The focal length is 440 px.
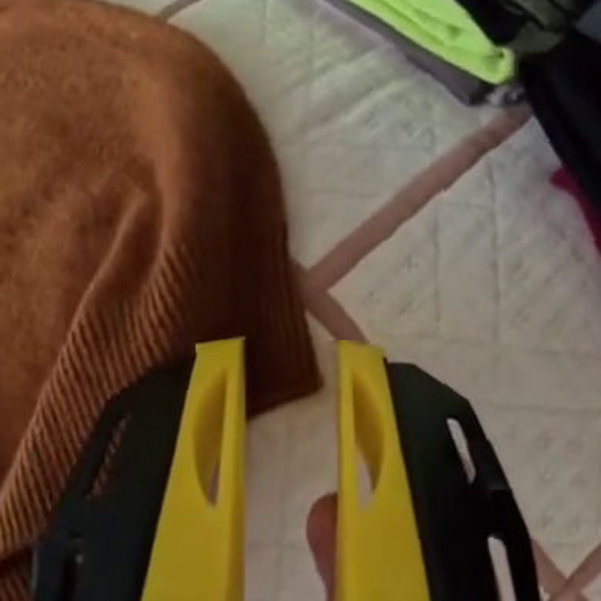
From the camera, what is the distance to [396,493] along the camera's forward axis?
0.074 meters

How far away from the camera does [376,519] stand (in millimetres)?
70

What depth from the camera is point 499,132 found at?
0.234 metres

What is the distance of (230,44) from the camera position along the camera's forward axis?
26.0 cm

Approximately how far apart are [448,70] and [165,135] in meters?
0.162

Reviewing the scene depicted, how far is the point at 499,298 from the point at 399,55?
0.530ft

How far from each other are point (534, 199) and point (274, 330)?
0.524ft

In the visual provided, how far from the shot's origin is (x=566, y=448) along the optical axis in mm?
186

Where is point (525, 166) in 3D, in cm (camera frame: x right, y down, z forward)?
(12.5, -8.0, 22.8)

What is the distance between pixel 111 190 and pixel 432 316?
17.9cm

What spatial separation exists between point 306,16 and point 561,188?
19.0 cm

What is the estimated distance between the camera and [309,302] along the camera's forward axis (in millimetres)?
211

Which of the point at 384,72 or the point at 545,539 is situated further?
the point at 384,72

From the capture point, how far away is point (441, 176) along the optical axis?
22.7 centimetres

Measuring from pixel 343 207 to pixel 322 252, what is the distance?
0.027 metres

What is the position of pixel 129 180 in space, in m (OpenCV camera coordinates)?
(-0.090, -0.067, 0.223)

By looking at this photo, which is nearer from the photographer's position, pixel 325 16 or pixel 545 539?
pixel 545 539

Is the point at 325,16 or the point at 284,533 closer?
the point at 284,533

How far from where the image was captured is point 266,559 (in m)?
0.179

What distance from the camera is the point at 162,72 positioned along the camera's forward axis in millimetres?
235

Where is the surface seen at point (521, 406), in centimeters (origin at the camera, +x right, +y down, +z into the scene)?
(10.9, 4.8, 19.3)
